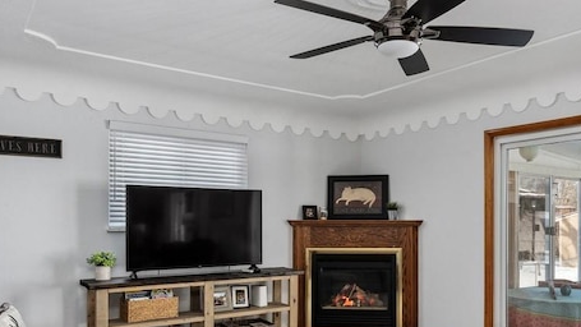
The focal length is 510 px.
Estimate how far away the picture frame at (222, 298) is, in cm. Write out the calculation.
Endpoints: (222, 285), (222, 311)
True span ≈ 22.5 cm
Span in pixels = 311 - 285 = 26 px
Distance = focal length · true span / span in pixels = 510 · 22.5 / 26 = 441.3 cm
